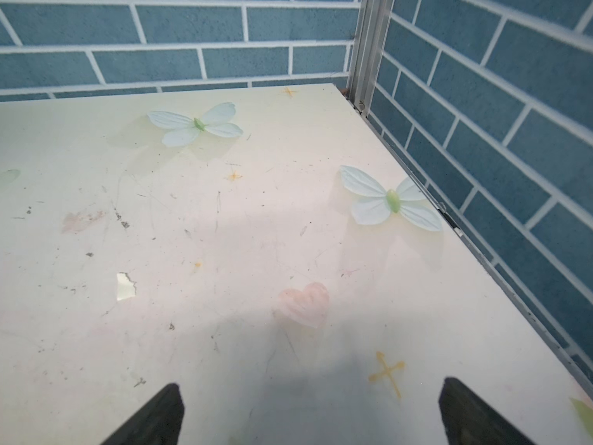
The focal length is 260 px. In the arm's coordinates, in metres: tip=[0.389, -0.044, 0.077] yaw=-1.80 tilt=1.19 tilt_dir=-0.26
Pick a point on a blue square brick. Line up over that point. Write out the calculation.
Blue square brick: pixel (46, 25)
Where the gripper would land: (296, 423)
Offset right in the image ≈ -0.289 m
Offset up in the image ≈ 0.334 m
Image right, in the arm's axes = (cos(yaw), sin(yaw)) = (cos(-1.80), sin(-1.80)) = (-0.227, -0.974)
Image up, in the arm's axes = (-sin(yaw), cos(yaw)) = (0.974, -0.227)
Move = offset right × image right + offset up × image up = -0.289 × (-0.227, -0.974) + 0.334 × (0.974, -0.227) = (0.391, 0.206) m
Target = tip + move = (0.389, -0.044) + (0.391, 0.206) = (0.780, 0.162) m
Distance to move = √(0.391² + 0.206²) = 0.442 m
Lined up to begin with (within 0.02 m)? 0.442 ≥ 0.02, so no
